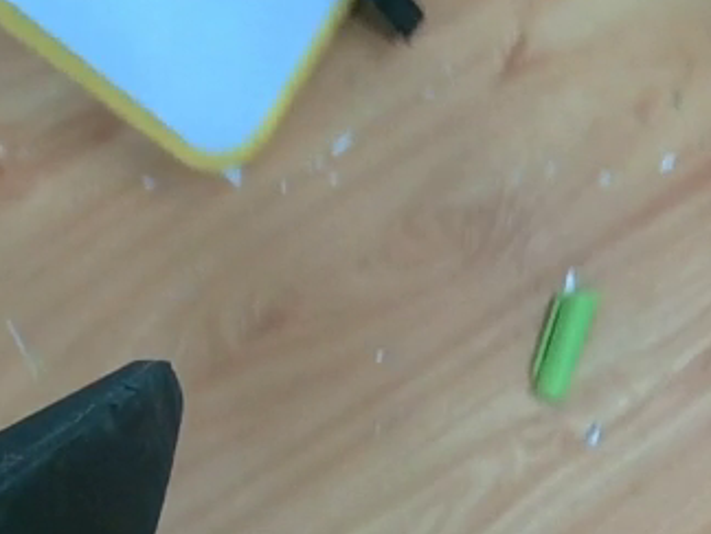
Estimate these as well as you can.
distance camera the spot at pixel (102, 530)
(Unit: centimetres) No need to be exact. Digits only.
12
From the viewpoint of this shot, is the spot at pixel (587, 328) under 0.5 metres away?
Yes.
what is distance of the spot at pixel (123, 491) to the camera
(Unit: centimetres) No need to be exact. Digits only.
13
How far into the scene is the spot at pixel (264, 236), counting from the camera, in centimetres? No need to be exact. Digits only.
35
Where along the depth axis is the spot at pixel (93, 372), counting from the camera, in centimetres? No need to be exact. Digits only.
34
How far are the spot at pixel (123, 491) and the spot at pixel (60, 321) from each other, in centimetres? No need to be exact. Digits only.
22
